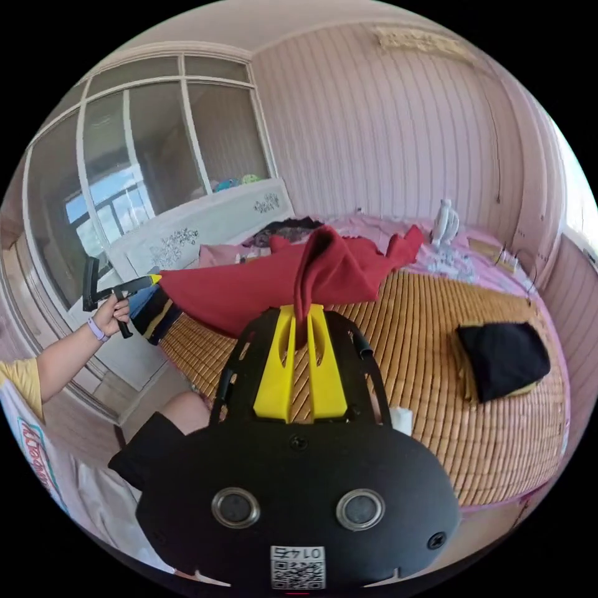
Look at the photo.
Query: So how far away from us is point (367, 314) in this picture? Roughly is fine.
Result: It's 0.6 meters away.
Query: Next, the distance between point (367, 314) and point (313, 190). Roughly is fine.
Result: The distance is about 1.8 meters.
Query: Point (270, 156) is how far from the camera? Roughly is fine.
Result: Approximately 1.7 meters.
